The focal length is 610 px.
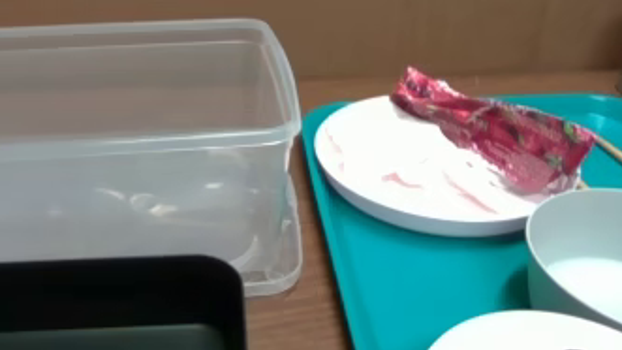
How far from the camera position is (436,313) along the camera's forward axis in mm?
343

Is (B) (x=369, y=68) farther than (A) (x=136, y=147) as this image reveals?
Yes

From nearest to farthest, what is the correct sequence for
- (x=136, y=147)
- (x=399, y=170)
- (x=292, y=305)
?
(x=136, y=147), (x=292, y=305), (x=399, y=170)

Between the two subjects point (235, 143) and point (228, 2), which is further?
point (228, 2)

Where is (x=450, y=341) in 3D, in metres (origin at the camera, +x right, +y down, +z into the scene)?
(0.057, 0.069, 0.261)

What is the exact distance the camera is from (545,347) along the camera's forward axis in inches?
10.83

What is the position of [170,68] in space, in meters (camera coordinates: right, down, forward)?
(-0.106, -0.080, 0.449)

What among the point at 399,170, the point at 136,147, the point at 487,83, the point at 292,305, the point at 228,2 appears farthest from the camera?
the point at 487,83

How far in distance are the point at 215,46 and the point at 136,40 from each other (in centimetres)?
5.8

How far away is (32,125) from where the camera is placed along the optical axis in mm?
453

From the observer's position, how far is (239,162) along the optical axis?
302 mm

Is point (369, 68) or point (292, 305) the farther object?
point (369, 68)

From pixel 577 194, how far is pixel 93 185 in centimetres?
26.9

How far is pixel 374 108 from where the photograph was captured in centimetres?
51.8

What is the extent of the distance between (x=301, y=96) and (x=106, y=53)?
206mm

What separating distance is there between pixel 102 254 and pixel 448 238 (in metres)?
0.215

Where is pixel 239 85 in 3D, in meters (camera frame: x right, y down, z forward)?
(-0.056, -0.069, 0.464)

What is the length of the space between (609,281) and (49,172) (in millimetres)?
314

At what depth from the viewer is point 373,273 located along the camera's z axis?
37.0 centimetres

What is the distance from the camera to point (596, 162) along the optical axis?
1.605 ft

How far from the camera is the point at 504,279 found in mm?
370

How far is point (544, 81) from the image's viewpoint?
2.094ft

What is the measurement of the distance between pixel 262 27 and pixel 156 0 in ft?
0.598
